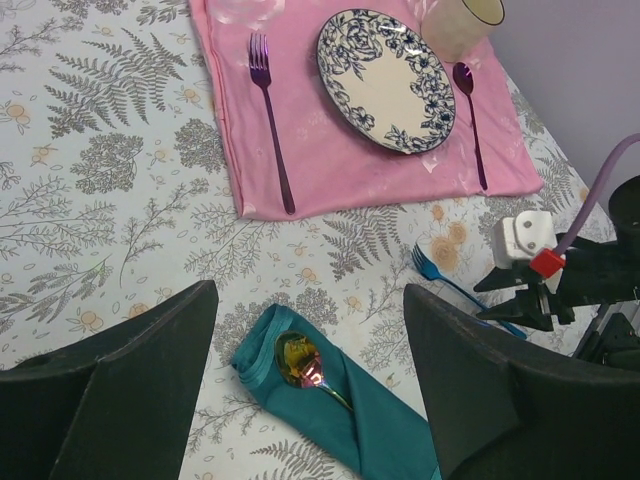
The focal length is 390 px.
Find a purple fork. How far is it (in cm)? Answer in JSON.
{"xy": [258, 52], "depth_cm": 45.3}
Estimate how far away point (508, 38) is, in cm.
67.8
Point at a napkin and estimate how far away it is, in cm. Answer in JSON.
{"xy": [381, 439], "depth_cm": 37.0}
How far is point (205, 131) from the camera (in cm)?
40.8
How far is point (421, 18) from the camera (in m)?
0.593
